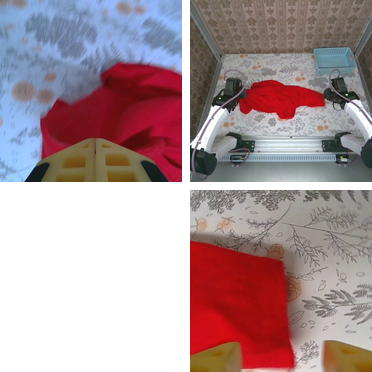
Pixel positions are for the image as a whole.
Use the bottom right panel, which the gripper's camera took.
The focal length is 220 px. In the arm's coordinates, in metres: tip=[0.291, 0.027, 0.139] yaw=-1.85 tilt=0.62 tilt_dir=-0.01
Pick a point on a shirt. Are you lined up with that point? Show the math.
Shirt: pixel (200, 302)
Spot straight below the gripper: (305, 323)
Error right in the image ~ -0.093 m
Error up in the image ~ 0.022 m
Image right, in the arm's axes = (cos(yaw), sin(yaw)) = (cos(-1.85), sin(-1.85)) = (-0.276, -0.961)
Image up, in the arm's axes = (-sin(yaw), cos(yaw)) = (0.961, -0.276)
Move = error right * image right + error up * image up = -0.093 * (-0.276, -0.961) + 0.022 * (0.961, -0.276) = (0.047, 0.083) m
Target = tip + move = (0.291, 0.027) + (0.047, 0.083) = (0.338, 0.110) m
Length of the move = sqrt(0.047**2 + 0.083**2) = 0.095 m
Lined up (within 0.02 m)? 0.095 >= 0.02, so no
